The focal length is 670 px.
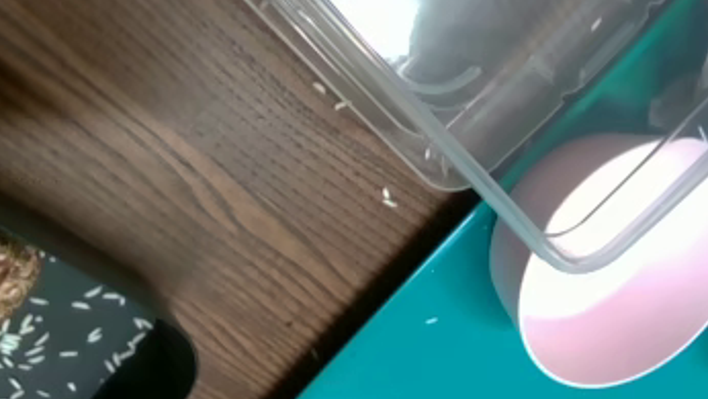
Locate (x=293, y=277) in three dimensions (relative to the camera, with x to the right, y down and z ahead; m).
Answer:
(-0.026, 0.034, 0.286)

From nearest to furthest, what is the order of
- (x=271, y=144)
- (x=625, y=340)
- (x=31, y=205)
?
(x=31, y=205), (x=271, y=144), (x=625, y=340)

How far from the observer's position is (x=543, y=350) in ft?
0.989

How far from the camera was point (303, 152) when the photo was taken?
266 mm

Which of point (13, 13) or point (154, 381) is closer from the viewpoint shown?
point (13, 13)

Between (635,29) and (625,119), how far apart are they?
0.136 feet

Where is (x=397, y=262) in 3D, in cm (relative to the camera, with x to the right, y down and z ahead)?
(2.0, 2.9, 30.4)

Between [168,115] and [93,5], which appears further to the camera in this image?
[168,115]

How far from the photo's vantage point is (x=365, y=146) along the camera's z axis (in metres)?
0.275

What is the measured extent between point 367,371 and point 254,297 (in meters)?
0.072

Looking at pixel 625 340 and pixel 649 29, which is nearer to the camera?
pixel 649 29

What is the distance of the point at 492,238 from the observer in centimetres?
30.7

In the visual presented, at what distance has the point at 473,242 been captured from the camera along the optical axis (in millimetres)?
311

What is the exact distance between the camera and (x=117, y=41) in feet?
0.741

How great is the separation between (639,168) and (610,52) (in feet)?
0.361

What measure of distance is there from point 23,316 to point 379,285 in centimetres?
15.0

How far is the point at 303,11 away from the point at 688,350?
1.032 ft

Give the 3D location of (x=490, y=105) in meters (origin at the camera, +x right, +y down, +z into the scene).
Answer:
(0.057, -0.040, 0.288)

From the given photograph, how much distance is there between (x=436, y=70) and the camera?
0.894ft

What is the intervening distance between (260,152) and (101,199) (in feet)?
0.205

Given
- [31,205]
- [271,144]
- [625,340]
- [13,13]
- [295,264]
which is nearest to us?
[13,13]

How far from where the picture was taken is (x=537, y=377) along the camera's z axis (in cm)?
36.4

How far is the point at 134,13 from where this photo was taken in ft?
0.737
